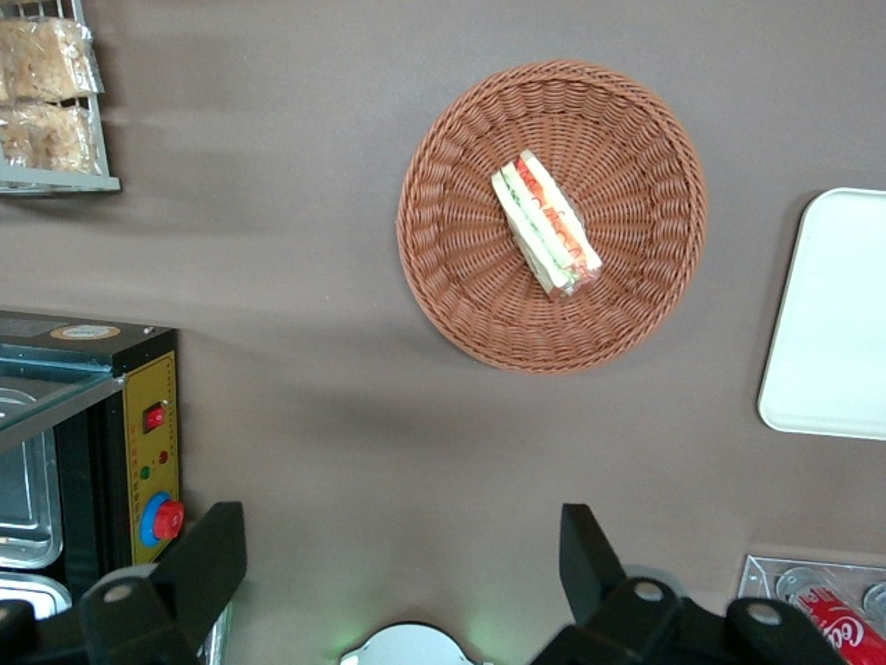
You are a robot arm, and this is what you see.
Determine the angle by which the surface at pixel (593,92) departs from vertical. 23°
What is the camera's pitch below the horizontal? 77°
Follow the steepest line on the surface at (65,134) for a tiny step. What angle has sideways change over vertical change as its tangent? 81°
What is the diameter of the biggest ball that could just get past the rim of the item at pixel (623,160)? 27.5 cm
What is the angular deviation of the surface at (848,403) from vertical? 90°
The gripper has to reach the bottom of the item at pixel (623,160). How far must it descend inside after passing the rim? 4.6 cm
